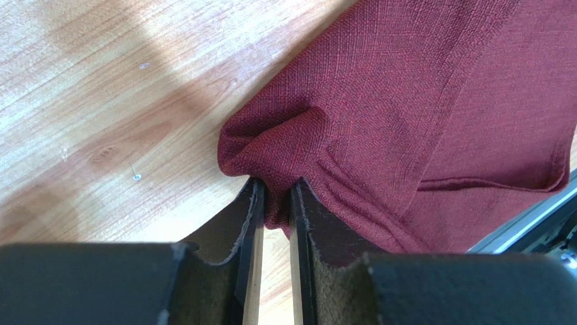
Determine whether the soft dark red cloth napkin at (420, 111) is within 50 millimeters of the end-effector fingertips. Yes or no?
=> no
